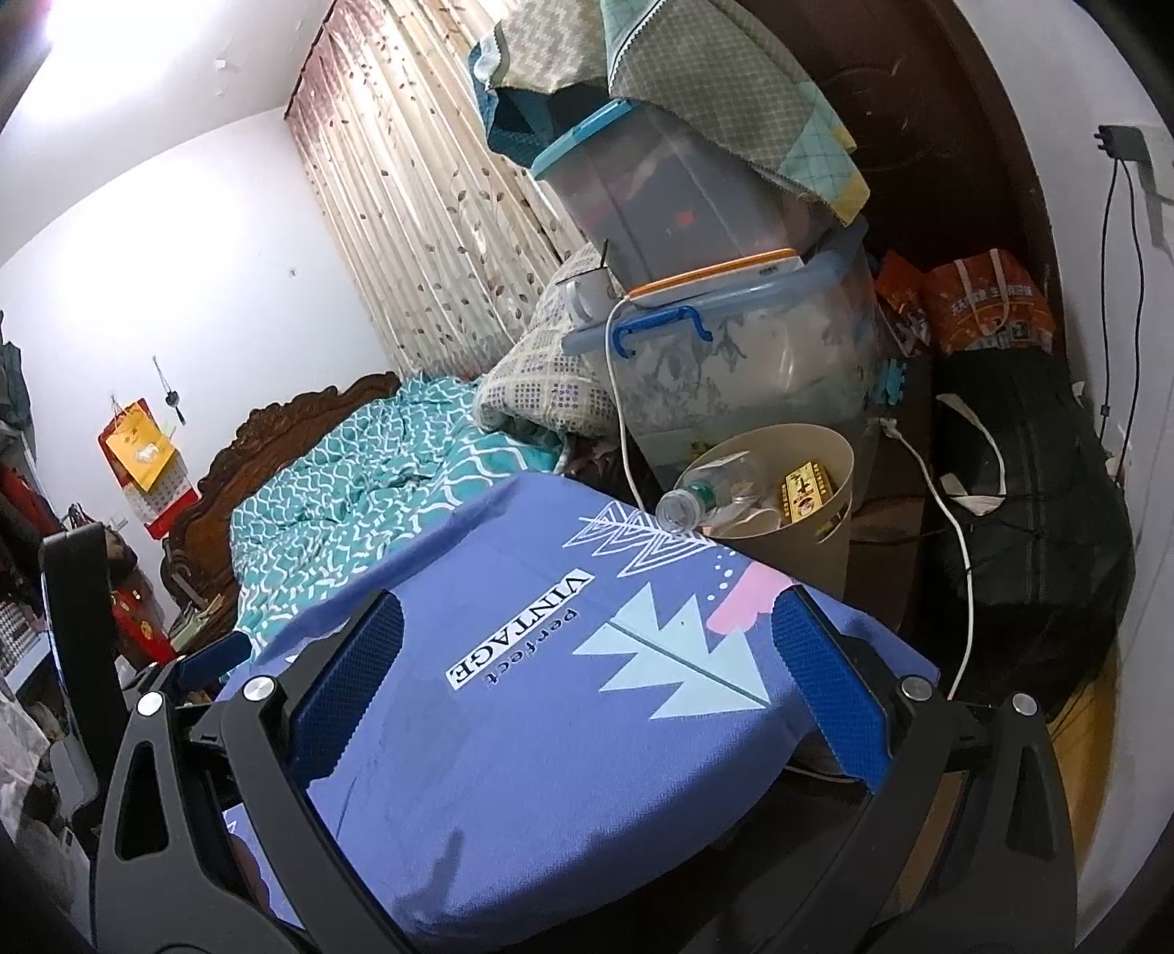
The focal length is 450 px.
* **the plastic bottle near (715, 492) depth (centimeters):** 43.9
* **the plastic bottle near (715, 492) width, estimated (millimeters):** 63
